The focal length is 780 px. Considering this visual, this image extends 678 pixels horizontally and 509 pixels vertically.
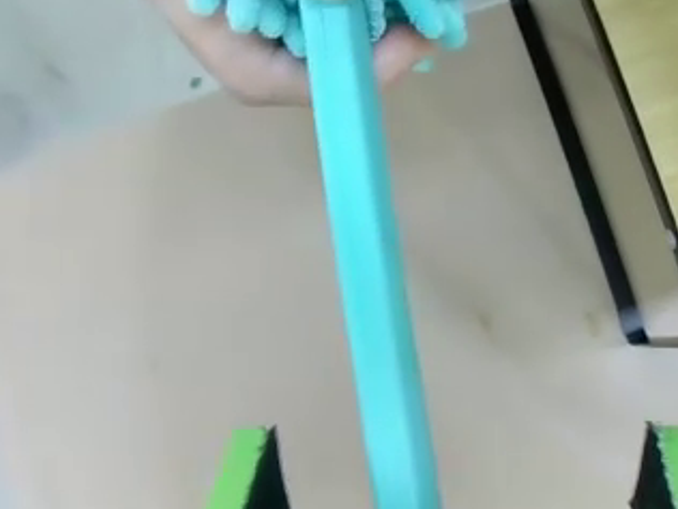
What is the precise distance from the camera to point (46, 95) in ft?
4.983

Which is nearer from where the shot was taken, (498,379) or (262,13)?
(262,13)

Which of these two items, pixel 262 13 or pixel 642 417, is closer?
pixel 262 13

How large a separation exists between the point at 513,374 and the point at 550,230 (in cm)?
7.9

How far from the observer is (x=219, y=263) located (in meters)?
0.439

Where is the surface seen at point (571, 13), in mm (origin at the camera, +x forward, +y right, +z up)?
(415, 130, 137)

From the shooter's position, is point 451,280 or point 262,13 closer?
point 262,13

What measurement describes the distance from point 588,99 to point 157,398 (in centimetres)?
29.6

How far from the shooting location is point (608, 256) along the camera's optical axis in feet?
1.294

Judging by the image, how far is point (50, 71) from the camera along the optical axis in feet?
5.001

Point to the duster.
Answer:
(372, 406)

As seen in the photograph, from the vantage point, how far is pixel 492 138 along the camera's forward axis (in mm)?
416

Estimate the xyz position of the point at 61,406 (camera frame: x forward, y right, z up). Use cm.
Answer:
(45.0, -17.1, -9.2)

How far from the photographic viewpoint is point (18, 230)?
46.9 cm

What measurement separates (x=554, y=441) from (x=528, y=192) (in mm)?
134

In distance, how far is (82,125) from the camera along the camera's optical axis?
1490 millimetres

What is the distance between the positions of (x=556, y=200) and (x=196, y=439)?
240mm

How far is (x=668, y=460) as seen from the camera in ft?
0.391
